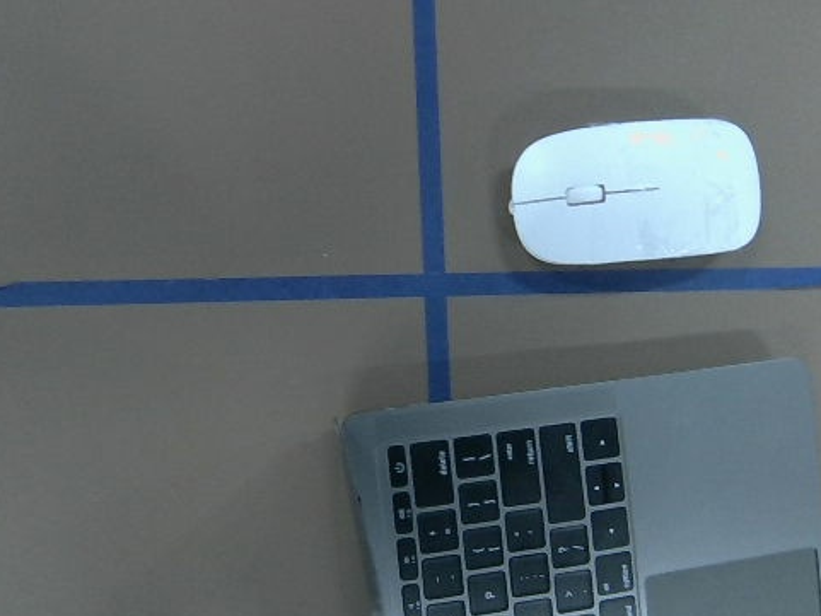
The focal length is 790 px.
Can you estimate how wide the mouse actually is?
2.3 inches.
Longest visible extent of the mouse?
4.3 inches.
